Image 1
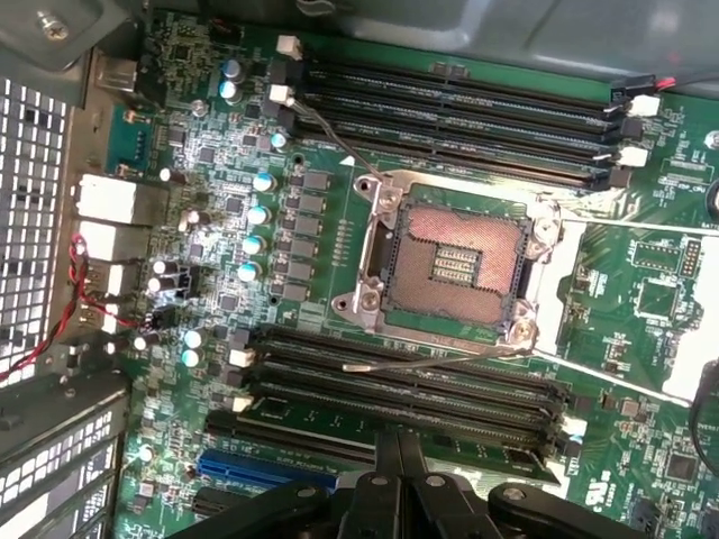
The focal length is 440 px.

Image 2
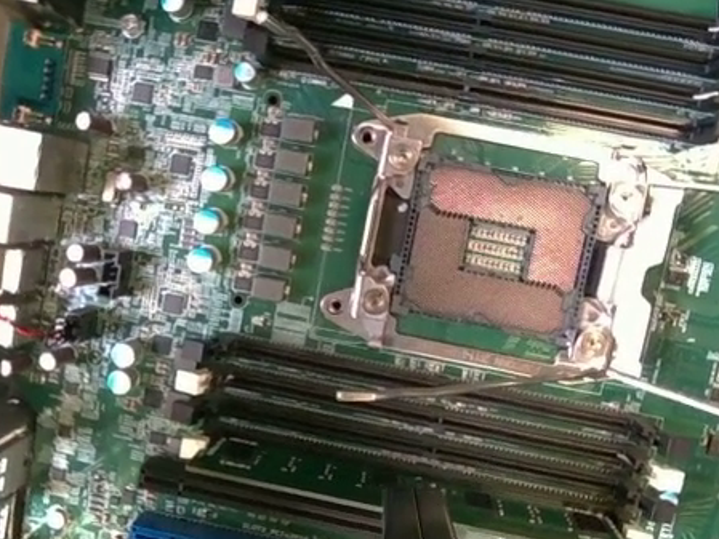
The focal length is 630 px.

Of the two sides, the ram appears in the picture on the right.
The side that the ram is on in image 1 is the right.
